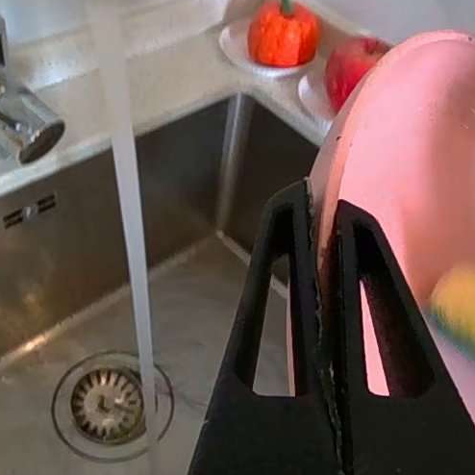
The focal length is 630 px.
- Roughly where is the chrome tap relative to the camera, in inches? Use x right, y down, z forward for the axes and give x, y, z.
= (-6.7, -3.3, 17.5)
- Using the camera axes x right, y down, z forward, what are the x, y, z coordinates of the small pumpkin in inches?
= (1.3, -8.6, 25.4)
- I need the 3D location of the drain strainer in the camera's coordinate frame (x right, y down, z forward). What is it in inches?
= (-6.1, 7.1, 25.6)
